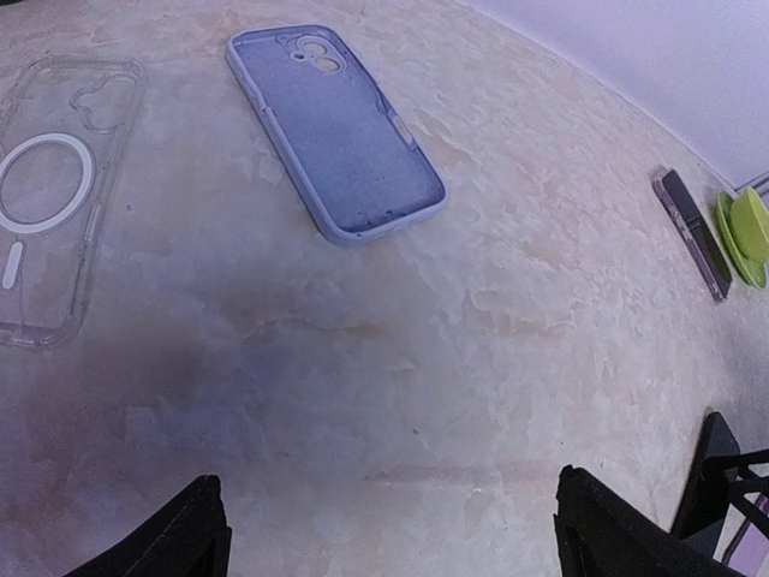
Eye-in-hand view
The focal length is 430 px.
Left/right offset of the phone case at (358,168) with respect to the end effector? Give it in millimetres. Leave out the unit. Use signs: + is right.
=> -14
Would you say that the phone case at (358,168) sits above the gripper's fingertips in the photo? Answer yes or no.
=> yes
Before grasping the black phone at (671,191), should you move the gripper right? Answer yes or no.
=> yes
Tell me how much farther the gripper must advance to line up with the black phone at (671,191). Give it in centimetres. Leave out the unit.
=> 30.6
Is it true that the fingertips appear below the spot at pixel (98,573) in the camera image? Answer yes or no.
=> no
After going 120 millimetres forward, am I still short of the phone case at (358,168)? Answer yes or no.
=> yes
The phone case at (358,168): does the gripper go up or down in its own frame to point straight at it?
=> up
